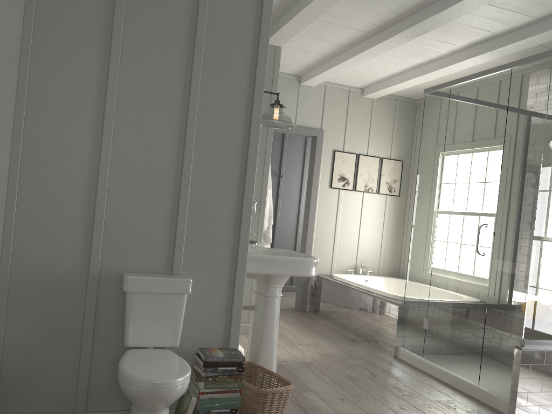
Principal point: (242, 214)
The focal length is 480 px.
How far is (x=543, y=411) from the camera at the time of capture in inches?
121

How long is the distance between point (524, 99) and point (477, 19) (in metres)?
0.87

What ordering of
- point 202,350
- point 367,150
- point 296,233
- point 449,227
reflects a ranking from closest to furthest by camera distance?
point 202,350 → point 449,227 → point 367,150 → point 296,233

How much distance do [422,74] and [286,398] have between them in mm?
3656

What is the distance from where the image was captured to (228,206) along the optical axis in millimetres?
2493

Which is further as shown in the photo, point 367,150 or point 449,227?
point 367,150

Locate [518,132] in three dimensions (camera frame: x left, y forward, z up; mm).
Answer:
(-1866, 3217, 555)

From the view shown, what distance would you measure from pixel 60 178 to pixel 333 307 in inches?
146

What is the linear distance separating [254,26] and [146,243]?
126 centimetres

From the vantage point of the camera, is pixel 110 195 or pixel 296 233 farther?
pixel 296 233

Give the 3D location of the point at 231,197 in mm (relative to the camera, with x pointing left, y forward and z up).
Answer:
(58, 2496, 91)

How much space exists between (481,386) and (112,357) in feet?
8.36

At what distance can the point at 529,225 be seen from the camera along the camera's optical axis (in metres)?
3.07

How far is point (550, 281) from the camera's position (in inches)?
122

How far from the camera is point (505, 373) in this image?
3139mm

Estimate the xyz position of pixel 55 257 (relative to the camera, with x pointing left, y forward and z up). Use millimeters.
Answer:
(881, 2240, -204)

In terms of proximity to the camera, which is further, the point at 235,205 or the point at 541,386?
the point at 541,386

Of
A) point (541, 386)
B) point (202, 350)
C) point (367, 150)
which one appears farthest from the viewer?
point (367, 150)

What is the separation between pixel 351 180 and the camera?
586 centimetres

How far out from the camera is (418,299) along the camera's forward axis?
4.01m

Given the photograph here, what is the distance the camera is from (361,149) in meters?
5.90

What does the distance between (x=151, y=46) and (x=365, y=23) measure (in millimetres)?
2312

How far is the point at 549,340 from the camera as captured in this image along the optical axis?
3.11 m
